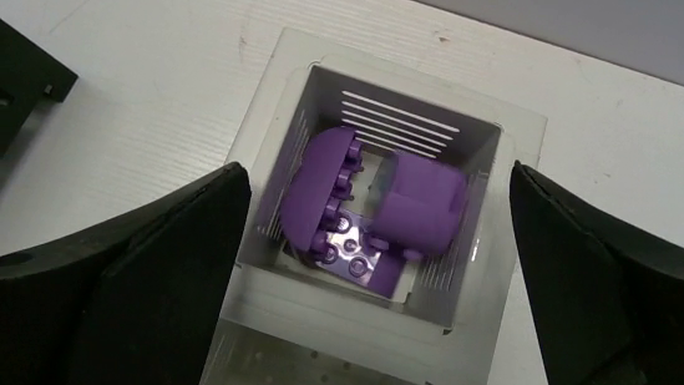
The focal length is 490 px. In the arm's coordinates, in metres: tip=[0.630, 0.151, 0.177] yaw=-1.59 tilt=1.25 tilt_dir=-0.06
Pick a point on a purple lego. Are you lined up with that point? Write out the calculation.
Purple lego: at (419, 192)
Going straight down, the gripper lands at: (365, 227)
Gap right in the picture ≈ 0.021 m
Gap up in the picture ≈ 0.008 m
Picture right, in the arm's axes = (cos(yaw), sin(yaw)) = (cos(-1.59), sin(-1.59)) = (-0.019, -1.000)
Picture up, in the arm's axes = (-sin(yaw), cos(yaw)) = (1.000, -0.019)
Move = gap right * picture right + gap up * picture up = 0.021 * (-0.019, -1.000) + 0.008 * (1.000, -0.019) = (0.008, -0.021) m
Target = tip + move = (0.630, 0.151) + (0.008, -0.021) = (0.638, 0.130) m
Distance to move = sqrt(0.008^2 + (-0.021)^2) = 0.022 m
Lined up (within 0.02 m)? 0.022 >= 0.02, so no
